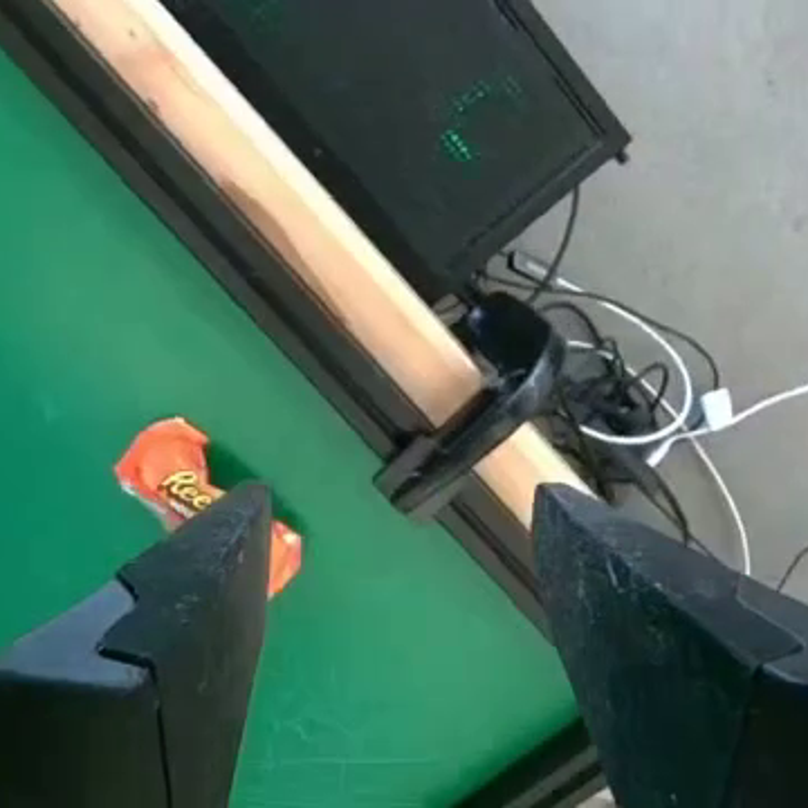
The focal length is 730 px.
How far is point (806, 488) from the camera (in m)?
1.119
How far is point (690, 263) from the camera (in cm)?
105.0
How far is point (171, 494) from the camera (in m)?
0.261
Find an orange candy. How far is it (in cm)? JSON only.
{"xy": [162, 472], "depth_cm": 26.3}
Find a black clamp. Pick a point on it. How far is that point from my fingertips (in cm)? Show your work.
Where the fingertips would meet: at (419, 526), depth: about 10.9 cm
Black clamp: at (501, 328), depth: about 28.1 cm
Ahead = object depth - fingertip depth = 28.1 - 10.9 = 17.2 cm
Right of the fingertips: about 4.9 cm
Down from the fingertips: about -4.7 cm
Total distance = sqrt(ahead^2 + right^2 + down^2) = sqrt(17.2^2 + 4.9^2 + (-4.7)^2) = 18.5 cm
